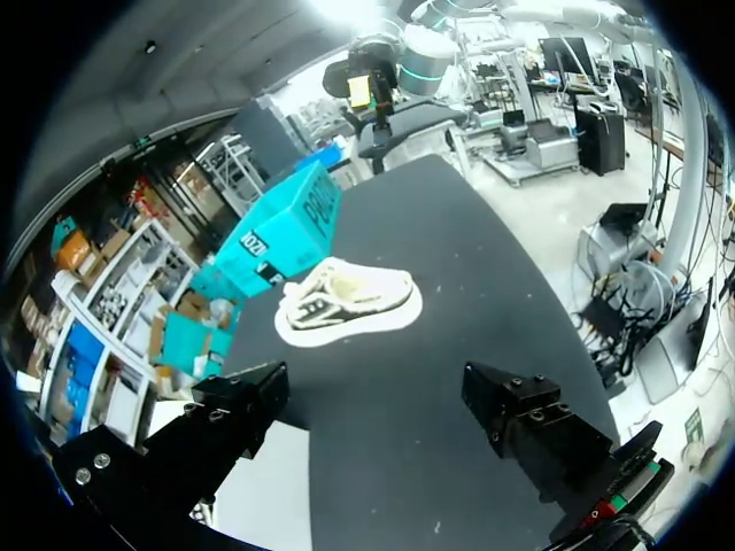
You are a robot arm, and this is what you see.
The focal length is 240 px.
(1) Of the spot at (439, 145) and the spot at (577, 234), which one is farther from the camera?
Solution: spot at (439, 145)
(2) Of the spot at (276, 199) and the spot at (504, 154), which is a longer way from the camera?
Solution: spot at (504, 154)
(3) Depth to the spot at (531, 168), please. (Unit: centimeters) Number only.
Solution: 149.9
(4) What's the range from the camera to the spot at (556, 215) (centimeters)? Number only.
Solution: 119.1
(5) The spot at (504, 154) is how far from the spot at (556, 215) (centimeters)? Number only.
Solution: 96.3
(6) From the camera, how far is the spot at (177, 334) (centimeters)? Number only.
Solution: 117.4
